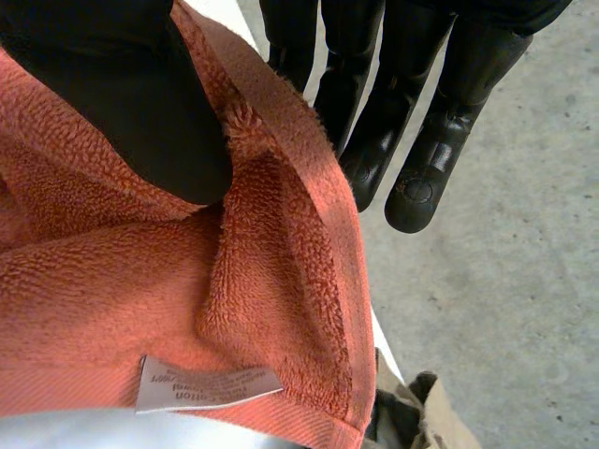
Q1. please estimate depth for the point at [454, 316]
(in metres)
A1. 0.618 metres

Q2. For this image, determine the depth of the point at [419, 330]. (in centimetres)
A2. 64.5 centimetres

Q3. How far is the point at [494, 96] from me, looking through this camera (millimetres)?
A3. 563 millimetres

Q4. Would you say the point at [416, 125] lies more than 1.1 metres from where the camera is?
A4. no

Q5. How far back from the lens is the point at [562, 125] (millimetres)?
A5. 530 millimetres

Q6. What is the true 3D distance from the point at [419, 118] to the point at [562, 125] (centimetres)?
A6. 20.1 centimetres

